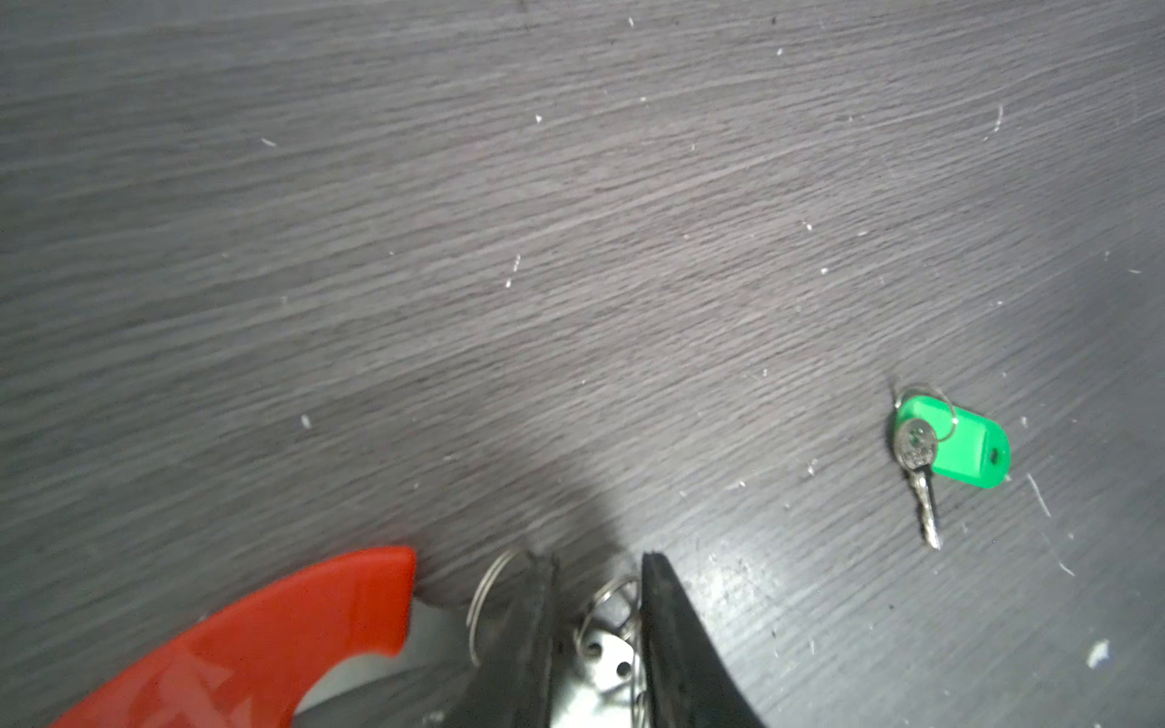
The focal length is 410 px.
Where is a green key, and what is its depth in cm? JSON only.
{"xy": [972, 458], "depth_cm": 13.8}
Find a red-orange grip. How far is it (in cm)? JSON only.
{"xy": [232, 673], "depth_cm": 8.1}
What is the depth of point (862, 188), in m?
0.14
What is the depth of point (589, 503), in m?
0.11
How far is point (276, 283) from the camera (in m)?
0.10
